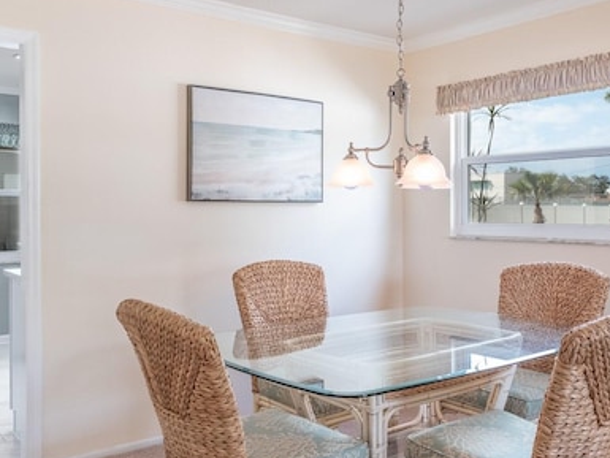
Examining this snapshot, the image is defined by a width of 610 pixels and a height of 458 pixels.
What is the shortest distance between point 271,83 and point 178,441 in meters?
2.38

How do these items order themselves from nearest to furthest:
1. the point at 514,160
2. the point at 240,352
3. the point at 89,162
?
the point at 240,352
the point at 89,162
the point at 514,160

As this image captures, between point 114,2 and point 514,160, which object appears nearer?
point 114,2

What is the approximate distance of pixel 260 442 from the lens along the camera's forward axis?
81.8 inches

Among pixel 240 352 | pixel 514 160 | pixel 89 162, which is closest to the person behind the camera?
pixel 240 352

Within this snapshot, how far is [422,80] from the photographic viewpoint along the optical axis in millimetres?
4282

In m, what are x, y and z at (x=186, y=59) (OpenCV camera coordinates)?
(-0.64, -0.91, 3.43)

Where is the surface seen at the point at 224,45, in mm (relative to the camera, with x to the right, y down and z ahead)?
(-452, -1027, 3575)

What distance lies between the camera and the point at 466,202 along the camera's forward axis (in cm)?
416

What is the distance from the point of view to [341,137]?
4.12 metres

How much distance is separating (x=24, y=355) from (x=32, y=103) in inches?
46.6

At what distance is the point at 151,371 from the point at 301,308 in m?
1.40

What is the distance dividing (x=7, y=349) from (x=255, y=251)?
126 inches

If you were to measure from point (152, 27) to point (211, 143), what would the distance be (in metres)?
0.67

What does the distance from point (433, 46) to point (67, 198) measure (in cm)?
250

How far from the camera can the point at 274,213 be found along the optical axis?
3.81m

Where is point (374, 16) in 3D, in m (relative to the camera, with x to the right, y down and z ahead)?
(0.41, -1.25, 3.78)

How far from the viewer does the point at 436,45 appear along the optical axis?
4172 millimetres

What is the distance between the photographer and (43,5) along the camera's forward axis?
2.97 metres

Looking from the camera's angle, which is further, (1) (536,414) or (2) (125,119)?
(2) (125,119)

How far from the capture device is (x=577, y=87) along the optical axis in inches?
133

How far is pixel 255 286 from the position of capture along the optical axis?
10.2ft
